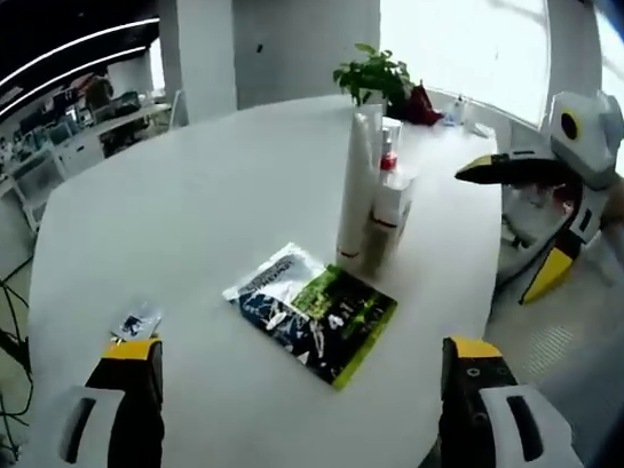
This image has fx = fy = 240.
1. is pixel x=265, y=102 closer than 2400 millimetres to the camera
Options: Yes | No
No
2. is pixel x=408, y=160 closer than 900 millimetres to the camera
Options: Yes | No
Yes
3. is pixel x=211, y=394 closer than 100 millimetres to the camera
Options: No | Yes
No
